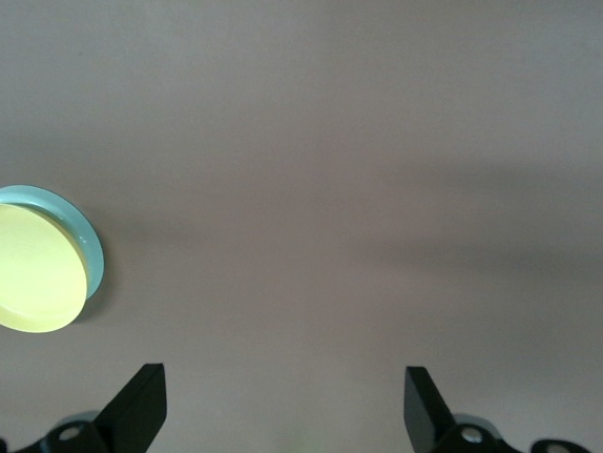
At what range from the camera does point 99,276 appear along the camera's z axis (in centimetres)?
55.3

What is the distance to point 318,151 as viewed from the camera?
1.571 feet

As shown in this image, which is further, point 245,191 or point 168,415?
point 168,415

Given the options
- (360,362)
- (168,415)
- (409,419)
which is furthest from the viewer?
(168,415)

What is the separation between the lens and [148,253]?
54.8cm

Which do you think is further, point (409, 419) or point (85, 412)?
point (85, 412)

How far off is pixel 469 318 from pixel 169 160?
43.6cm

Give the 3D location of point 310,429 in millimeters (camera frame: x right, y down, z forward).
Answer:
(14, 312, 622)

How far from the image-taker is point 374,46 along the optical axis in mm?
436

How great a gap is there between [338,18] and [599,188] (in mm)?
358

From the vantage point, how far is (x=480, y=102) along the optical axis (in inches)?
17.45

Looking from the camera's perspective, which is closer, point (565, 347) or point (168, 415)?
point (565, 347)

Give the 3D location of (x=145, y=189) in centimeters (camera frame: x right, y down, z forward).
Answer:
(-19.6, -4.6, 51.8)

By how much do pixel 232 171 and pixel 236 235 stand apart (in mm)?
83

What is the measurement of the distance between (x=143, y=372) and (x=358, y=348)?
459 mm

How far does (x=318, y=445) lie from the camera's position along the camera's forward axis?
0.631m

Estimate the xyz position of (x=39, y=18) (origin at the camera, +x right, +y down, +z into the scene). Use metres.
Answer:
(-0.292, -0.233, 0.463)

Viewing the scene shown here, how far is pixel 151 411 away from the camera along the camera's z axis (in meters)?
0.139

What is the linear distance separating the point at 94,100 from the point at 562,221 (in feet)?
1.898

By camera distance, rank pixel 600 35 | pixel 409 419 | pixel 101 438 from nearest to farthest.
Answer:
pixel 101 438 < pixel 409 419 < pixel 600 35

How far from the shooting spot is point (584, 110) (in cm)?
43.4

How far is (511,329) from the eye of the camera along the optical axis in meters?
0.531

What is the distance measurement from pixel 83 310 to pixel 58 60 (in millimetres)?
334
